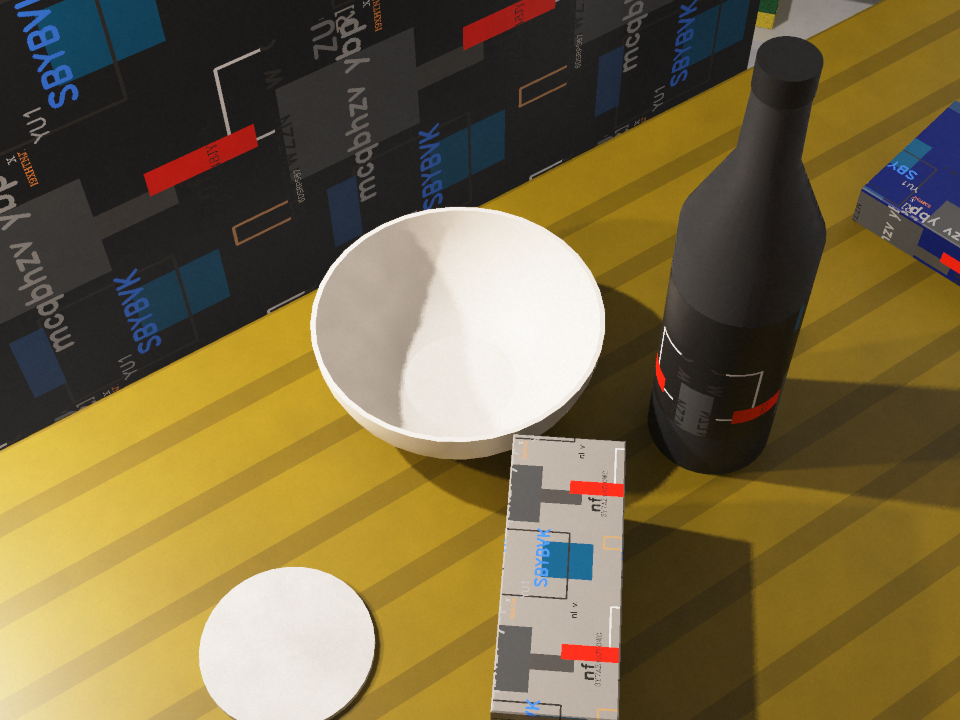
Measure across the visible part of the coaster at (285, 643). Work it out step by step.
True span ≈ 9.8 cm
Opposite edges: (200, 643), (374, 643)
Span in the image = 374 - 200 = 174 px
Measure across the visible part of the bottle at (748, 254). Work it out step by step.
True span ≈ 7.3 cm
Opposite edges: (676, 234), (815, 274)
Span in the image = √((815 - 676)² + (274 - 234)²) = 145 px
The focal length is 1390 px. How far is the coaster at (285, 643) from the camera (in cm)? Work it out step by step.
Distance from the camera = focal length · true span / span in the image = 1390 · 9.8 / 174 = 78.3 cm
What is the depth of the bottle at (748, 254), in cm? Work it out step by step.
Distance from the camera = focal length · true span / span in the image = 1390 · 7.3 / 145 = 70.0 cm
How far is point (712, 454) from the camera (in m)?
0.831
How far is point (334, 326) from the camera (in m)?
0.866
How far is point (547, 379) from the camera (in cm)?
87.7
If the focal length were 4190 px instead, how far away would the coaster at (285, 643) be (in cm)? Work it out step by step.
Distance from the camera = focal length · true span / span in the image = 4190 · 9.8 / 174 = 236.0 cm
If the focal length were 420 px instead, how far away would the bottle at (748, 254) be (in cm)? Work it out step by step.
Distance from the camera = focal length · true span / span in the image = 420 · 7.3 / 145 = 21.1 cm
